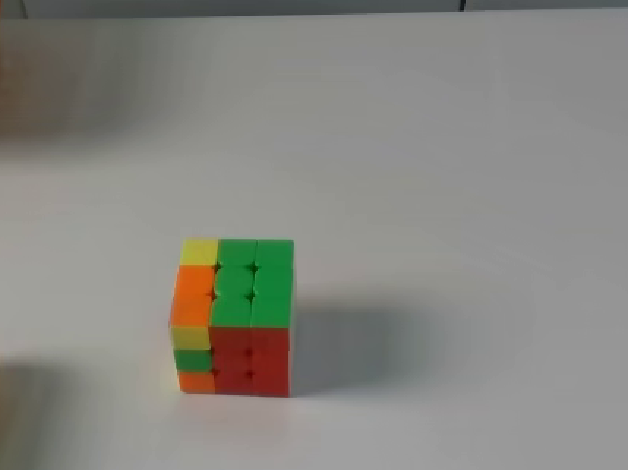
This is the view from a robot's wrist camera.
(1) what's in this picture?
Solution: a puzzle cube with green, red, orange and yellow pieces showing sits on a whitish surface, casting a soft shadow to its right, with blurry shapes at the left edge.
(2) what depth is the colour cube at [233, 316] at
Round it.
Solution: about 0.39 meters
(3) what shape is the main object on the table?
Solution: it's a cube.
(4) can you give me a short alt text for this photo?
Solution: a colorful 3x3 puzzle cube sitting on a plain pale surface.
